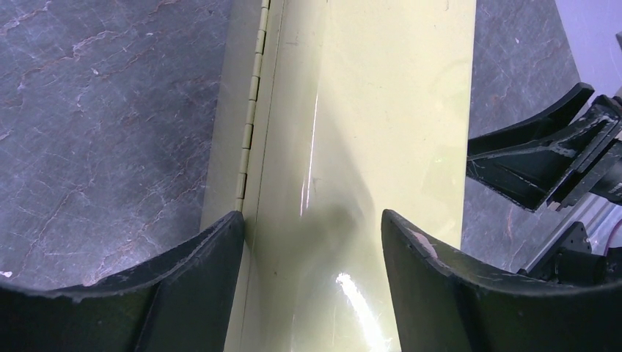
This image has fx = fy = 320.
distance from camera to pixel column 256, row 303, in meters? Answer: 0.138 m
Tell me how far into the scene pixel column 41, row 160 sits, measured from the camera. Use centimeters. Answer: 25.9 cm
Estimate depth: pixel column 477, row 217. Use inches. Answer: 18.8 in
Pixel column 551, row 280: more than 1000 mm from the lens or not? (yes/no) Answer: no
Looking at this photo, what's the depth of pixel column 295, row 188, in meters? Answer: 0.139 m
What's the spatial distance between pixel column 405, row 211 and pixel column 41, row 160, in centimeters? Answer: 29.0 cm
